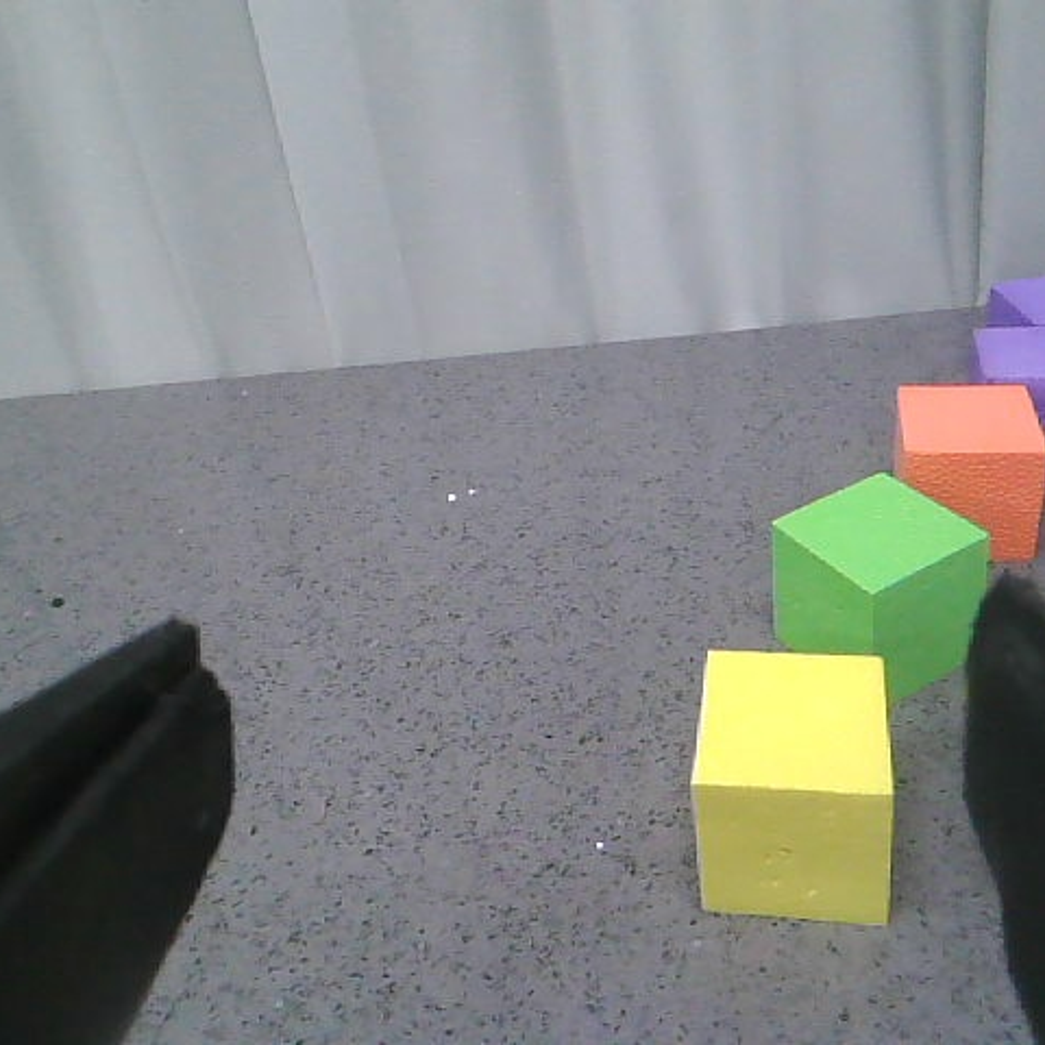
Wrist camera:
Operator: Do you know how wide the yellow cube at (x=791, y=763) is? Round it.
Robot: 6 cm
Operator: Length of the yellow cube at (x=791, y=763) (longest side)? Round it.
Robot: 8 cm
Operator: Quick one: the orange cube at (x=972, y=440) or the green cube at (x=878, y=567), which is farther out from the camera?
Robot: The orange cube
